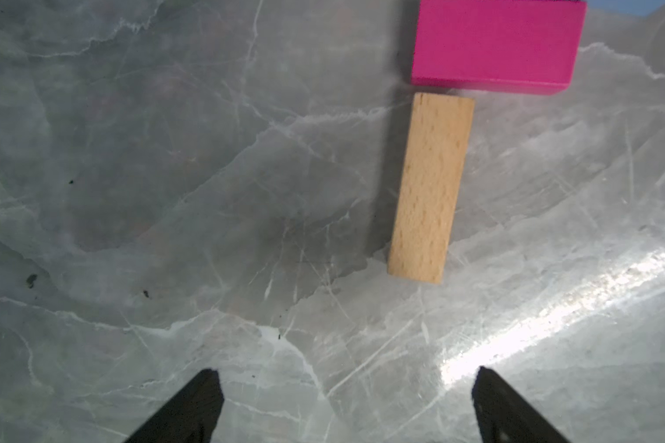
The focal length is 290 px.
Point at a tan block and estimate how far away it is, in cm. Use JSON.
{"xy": [429, 187], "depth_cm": 12.8}
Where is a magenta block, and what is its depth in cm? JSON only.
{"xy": [495, 41], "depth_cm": 11.5}
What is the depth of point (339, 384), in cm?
16.4
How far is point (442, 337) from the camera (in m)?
0.151
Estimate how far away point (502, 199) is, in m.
0.137
